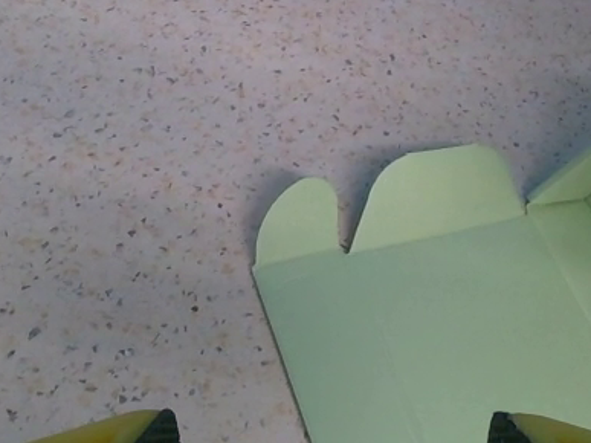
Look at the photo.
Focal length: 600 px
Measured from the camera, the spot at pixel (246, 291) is 229 mm away.
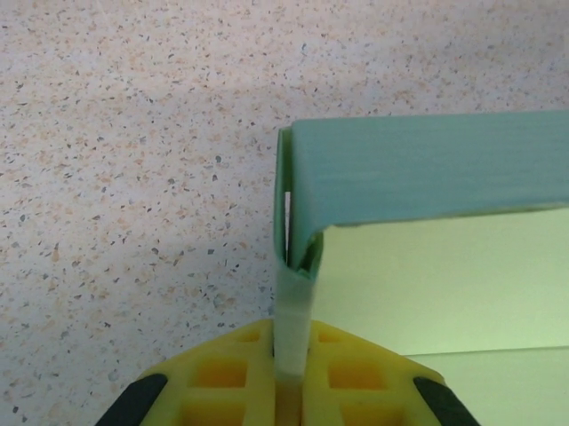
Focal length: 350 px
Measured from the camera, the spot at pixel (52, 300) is 148 mm away.
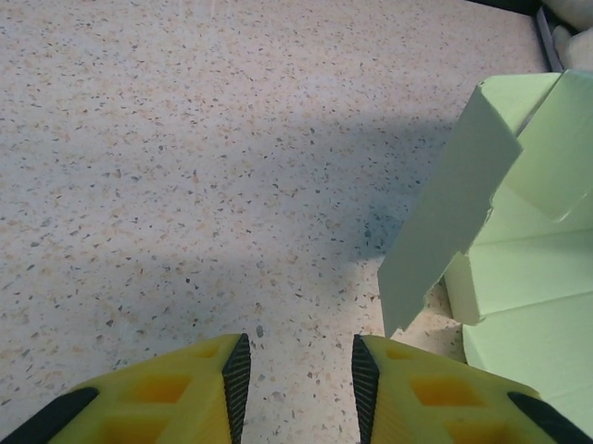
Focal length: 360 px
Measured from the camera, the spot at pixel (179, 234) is 182 mm away.
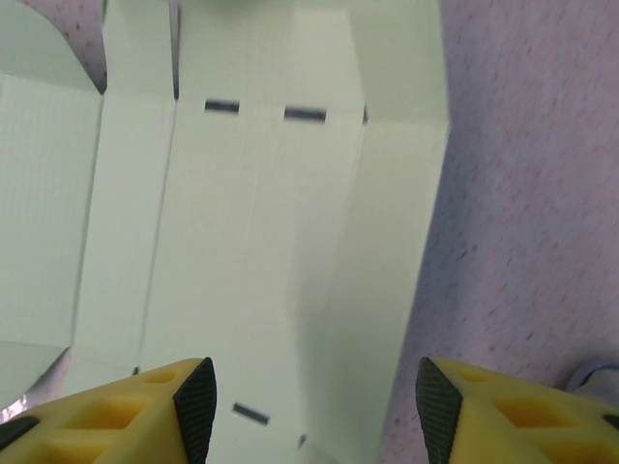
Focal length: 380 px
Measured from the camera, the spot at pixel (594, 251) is 289 mm away.
